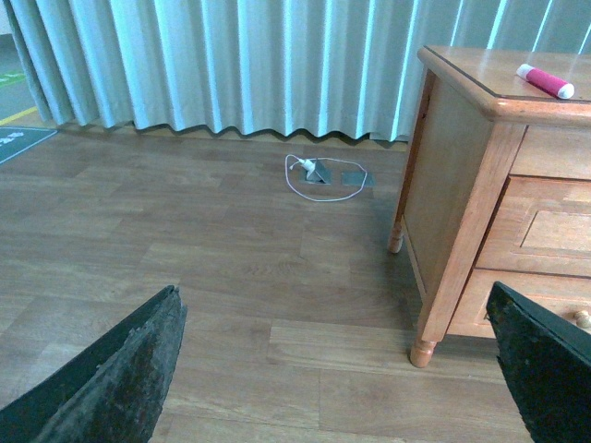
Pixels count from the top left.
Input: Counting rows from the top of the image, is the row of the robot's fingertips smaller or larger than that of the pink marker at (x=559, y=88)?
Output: Larger
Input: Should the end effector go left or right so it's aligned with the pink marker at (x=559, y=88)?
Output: right
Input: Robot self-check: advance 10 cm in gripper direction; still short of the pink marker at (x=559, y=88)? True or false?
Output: True
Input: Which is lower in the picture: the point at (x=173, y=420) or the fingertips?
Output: The point at (x=173, y=420)
